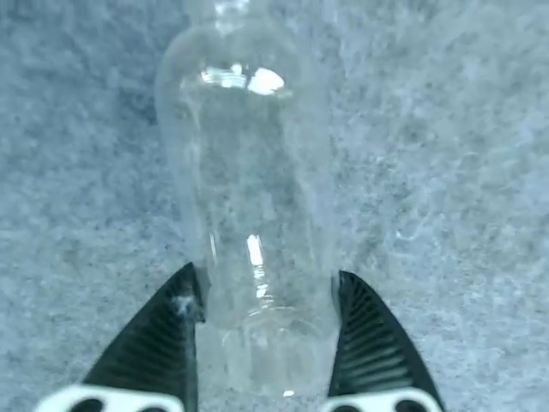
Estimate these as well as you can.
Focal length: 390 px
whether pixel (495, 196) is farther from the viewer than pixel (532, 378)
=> no
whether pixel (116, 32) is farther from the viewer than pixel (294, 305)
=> no
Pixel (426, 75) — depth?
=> 113 mm
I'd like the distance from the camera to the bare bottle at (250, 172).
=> 114 mm
